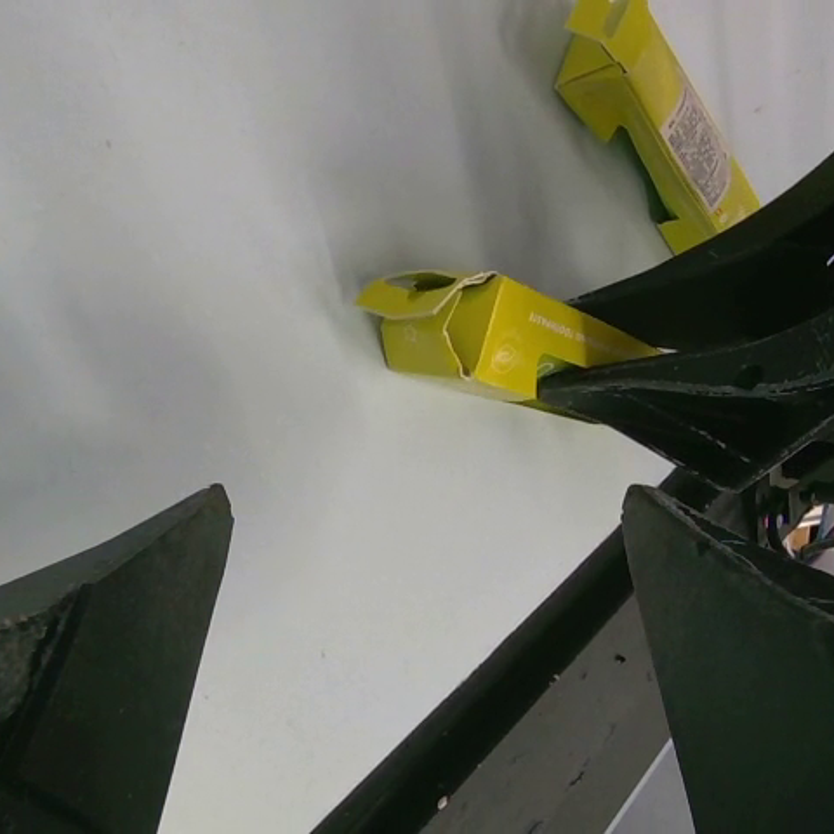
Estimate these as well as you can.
**fingertips to the yellow carton at pixel 485,334, forward component along the approach axis only, in inches?**
2.5

**Where does the yellow carton at pixel 485,334 sit laterally compared with the fingertips, in inches? Use signs: + is right.**
0.7

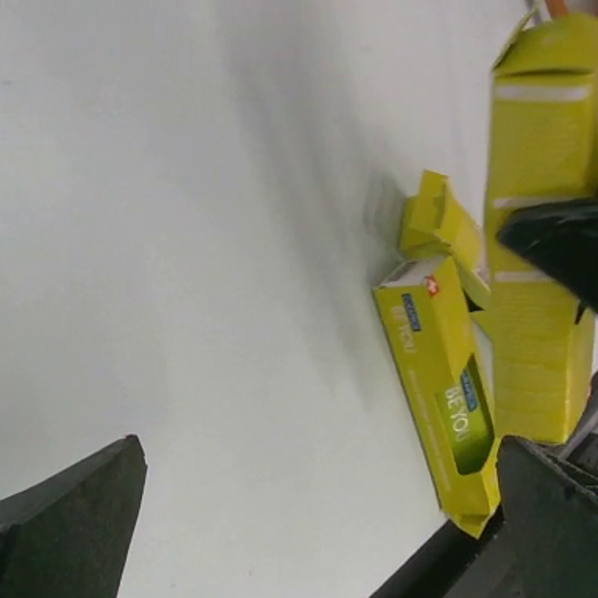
**fingertips to the yellow carton at pixel 422,300, forward component along the approach axis only, in inches?**
5.9

**Where does the yellow carton at pixel 422,300 sit laterally compared with the fingertips, in inches? Use signs: + is right.**
2.0

